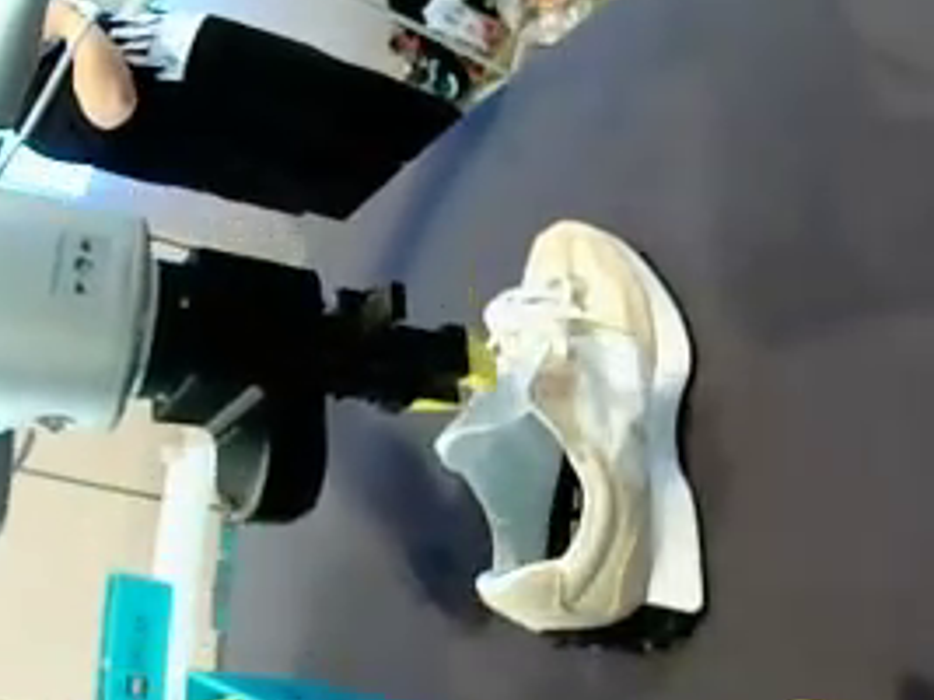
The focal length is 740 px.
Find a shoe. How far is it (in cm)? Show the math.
Position in the image: (589, 334)
Endpoints: (445, 431), (676, 423)
Size in the image = √((676 - 445)² + (431 - 423)²) = 231 px
Physical size ≈ 13.6 cm
Distance = focal length · physical size / size in the image = 740 · 13.6 / 231 = 43.6 cm
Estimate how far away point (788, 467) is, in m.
0.39
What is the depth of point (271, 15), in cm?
246.6
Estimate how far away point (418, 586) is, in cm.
66.5
